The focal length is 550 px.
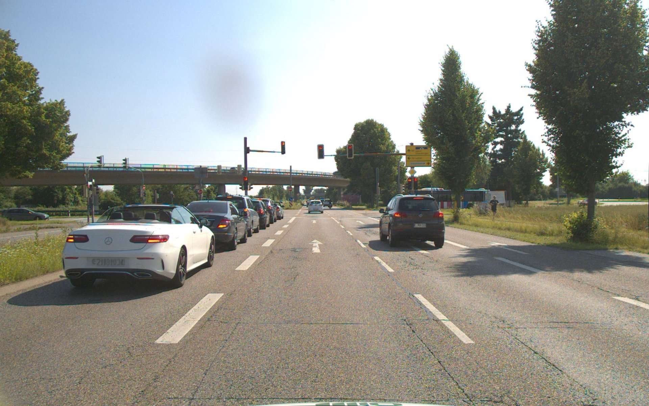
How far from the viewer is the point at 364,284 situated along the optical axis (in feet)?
32.2

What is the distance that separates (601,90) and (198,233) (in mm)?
16517

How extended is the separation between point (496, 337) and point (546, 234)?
2036cm

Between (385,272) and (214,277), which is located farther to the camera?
(385,272)

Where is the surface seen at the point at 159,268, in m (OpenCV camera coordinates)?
(-2.71, 1.05, 8.66)

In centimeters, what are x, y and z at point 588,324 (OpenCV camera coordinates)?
(322, 148, 679)

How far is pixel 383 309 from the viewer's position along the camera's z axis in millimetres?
7544

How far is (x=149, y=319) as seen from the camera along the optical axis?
6.92 m

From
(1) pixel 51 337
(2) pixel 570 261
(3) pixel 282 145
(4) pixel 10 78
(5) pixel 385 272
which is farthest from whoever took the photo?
(3) pixel 282 145

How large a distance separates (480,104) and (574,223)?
64.9ft

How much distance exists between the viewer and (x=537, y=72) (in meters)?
22.4

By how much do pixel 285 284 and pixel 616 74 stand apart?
16049mm

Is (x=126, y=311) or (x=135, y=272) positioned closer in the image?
(x=126, y=311)

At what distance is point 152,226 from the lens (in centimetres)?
901

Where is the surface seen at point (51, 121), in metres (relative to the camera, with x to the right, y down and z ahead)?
(-20.33, -5.45, 39.95)

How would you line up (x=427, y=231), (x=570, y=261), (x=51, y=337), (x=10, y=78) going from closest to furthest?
1. (x=51, y=337)
2. (x=570, y=261)
3. (x=427, y=231)
4. (x=10, y=78)

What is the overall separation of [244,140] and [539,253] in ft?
118

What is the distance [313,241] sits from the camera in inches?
775

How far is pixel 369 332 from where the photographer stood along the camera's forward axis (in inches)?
245

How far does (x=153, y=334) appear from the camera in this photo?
6.21 meters

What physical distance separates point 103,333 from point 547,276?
8.55m

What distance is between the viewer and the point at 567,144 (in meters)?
21.4
